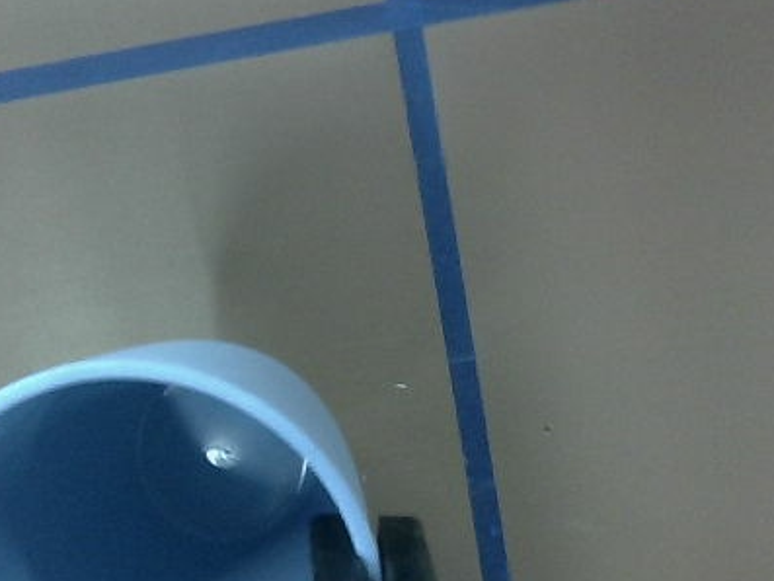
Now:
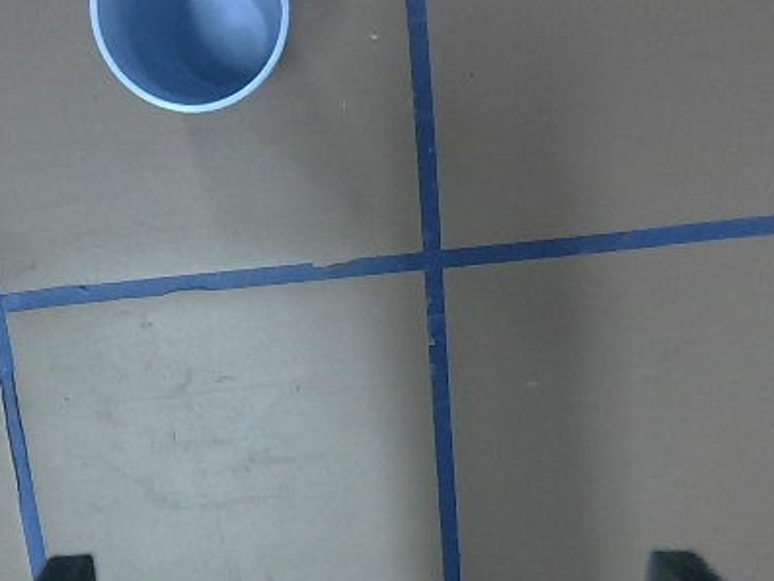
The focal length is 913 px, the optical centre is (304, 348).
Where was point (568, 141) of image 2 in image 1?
[693, 509]
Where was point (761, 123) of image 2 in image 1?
out of view
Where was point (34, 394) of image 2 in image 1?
out of view
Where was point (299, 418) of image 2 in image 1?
out of view
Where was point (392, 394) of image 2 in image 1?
out of view
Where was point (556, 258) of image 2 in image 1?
out of view
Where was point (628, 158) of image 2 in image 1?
out of view
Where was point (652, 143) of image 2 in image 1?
out of view
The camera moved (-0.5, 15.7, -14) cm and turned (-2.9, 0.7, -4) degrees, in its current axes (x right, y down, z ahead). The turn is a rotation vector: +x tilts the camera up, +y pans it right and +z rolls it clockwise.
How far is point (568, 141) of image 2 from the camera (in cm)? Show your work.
Match in image 1: (693, 509)
Lens distortion: small
Corrected for the turn = (693, 509) rotated by (2.9, -0.7, 4) degrees = (666, 487)
Parallax in y = 487 - 141 = 346 px
Pixels from centre = 487 - 348 = 139 px
Depth = (focal length * move down - pixels from centre * move ahead) / parallax = (913 * 15.7 - 139 * (-14)) / 346 = (14334.1 - (-1946)) / 346 = 16280.1 / 346 = 47.1 cm
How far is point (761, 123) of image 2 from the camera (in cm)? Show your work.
Match in image 1: out of view, so can't triangulate
Depth by eye: about 46.5 cm
